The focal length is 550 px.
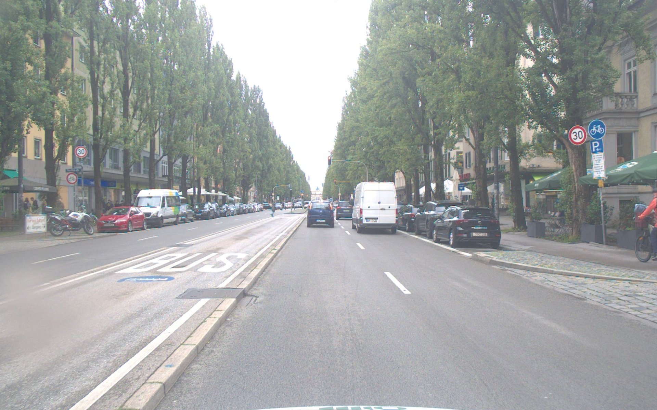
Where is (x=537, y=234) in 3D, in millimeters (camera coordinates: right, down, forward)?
(8394, 1309, 22788)

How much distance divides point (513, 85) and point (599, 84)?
4.43 m

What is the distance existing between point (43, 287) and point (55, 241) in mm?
16246

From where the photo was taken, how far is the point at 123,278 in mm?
10356

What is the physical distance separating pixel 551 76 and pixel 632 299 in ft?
47.0

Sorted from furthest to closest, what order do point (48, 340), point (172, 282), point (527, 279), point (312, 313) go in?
point (527, 279) > point (172, 282) > point (312, 313) > point (48, 340)

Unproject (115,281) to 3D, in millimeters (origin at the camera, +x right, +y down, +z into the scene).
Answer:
(-4015, 1389, 10138)

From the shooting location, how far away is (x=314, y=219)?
33.8 meters

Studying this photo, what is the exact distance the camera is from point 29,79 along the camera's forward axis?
89.2 ft

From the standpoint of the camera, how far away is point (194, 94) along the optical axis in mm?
62120

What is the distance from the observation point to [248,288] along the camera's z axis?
927 centimetres

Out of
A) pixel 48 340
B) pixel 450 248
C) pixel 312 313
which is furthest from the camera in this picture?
pixel 450 248

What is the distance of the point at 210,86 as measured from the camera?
2978 inches

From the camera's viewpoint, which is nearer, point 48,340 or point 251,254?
point 48,340

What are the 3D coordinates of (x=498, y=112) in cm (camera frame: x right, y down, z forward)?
(720, -372, 2415)

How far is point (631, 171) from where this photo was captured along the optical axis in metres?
16.9

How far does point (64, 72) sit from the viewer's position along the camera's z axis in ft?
108

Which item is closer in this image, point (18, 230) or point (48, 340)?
point (48, 340)

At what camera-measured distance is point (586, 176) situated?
1952 centimetres

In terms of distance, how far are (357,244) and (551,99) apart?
29.8 feet

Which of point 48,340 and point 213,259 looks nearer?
point 48,340

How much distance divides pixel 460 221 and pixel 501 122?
645 cm

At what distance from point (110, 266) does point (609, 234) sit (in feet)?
58.7
